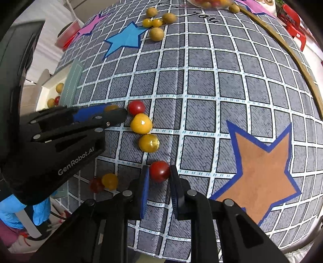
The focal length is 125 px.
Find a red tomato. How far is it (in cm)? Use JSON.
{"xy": [159, 171], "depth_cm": 10.8}
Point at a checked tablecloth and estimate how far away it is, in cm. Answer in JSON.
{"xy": [201, 85], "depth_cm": 13.5}
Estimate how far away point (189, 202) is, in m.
0.07
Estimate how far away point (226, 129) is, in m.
0.12
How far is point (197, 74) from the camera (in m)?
0.14
